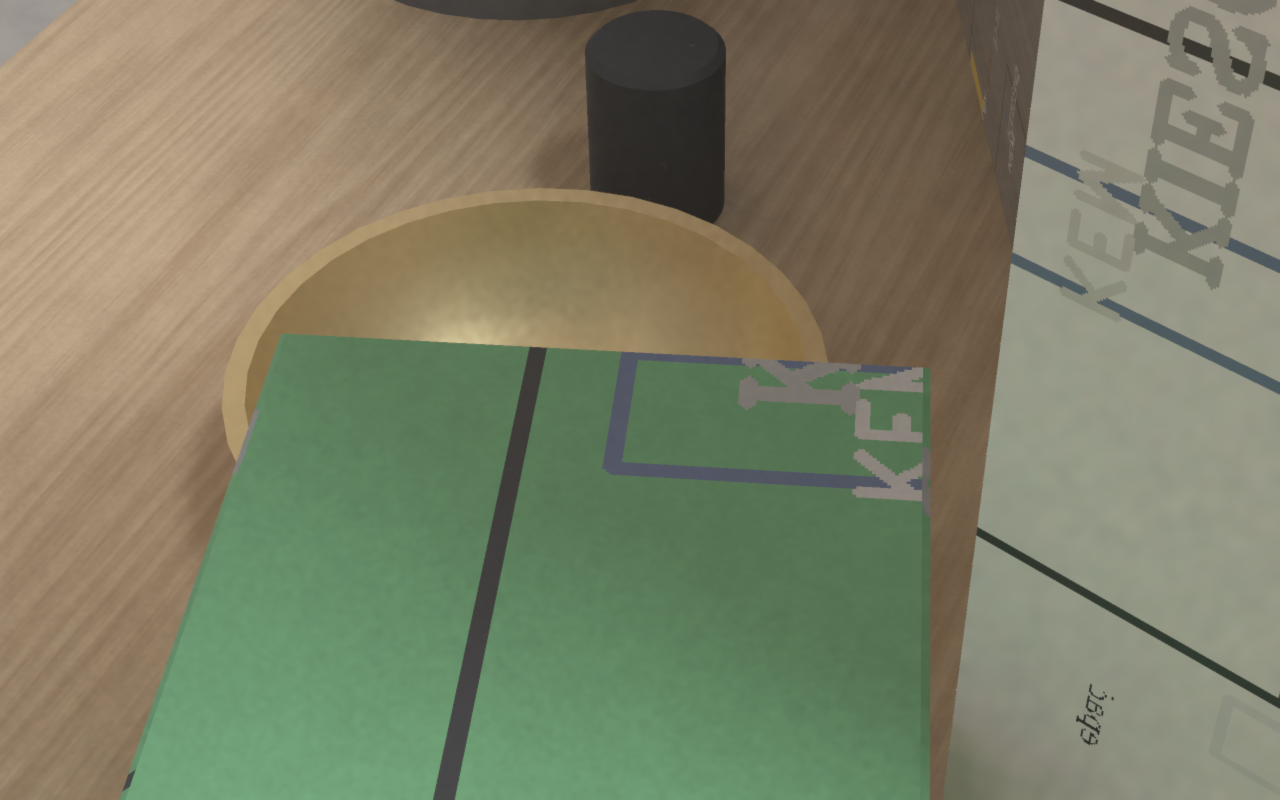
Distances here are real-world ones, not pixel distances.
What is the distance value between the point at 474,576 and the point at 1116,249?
0.071 m

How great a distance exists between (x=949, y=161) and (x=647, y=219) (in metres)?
0.072

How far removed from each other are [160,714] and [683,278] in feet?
0.490

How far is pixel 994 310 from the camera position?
1.081ft

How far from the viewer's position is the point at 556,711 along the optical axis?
174 mm

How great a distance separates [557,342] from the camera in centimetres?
31.6

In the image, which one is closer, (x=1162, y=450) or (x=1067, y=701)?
(x=1162, y=450)

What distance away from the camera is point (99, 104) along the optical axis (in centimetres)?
37.6

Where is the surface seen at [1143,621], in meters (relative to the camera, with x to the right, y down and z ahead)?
(0.036, 0.016, 0.152)

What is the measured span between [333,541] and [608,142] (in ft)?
0.508

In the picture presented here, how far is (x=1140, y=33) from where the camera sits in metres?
0.125

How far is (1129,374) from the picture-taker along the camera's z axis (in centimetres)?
14.0

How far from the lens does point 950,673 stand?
276 millimetres

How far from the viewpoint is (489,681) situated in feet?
0.578

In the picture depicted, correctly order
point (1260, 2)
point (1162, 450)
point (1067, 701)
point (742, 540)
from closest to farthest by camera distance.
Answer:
point (1260, 2) → point (1162, 450) → point (1067, 701) → point (742, 540)

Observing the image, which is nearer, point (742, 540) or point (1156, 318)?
point (1156, 318)

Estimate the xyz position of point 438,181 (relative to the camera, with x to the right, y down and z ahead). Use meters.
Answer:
(-0.034, -0.037, 0.357)

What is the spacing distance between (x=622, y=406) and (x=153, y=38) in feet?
0.723

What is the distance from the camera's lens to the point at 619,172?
33.5 centimetres

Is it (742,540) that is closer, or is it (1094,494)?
(1094,494)

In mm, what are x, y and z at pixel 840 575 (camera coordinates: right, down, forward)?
(17, 15, 184)

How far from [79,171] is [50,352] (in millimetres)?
47

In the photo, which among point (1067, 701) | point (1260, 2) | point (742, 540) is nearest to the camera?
point (1260, 2)
